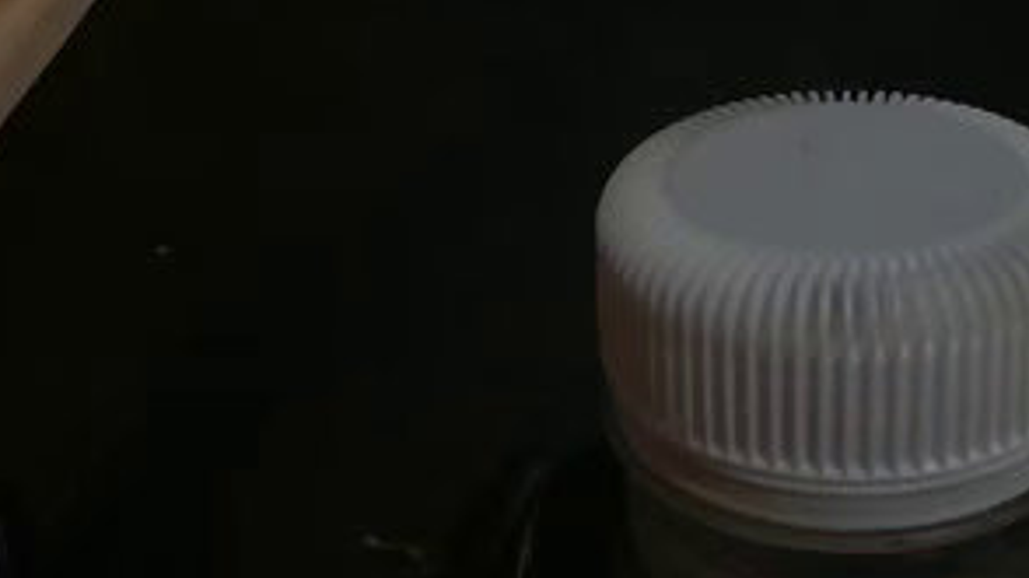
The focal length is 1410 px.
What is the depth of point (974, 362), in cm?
6.9
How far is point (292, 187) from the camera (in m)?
0.552
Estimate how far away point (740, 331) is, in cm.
6.8
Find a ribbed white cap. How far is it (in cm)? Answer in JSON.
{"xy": [848, 299], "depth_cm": 6.8}
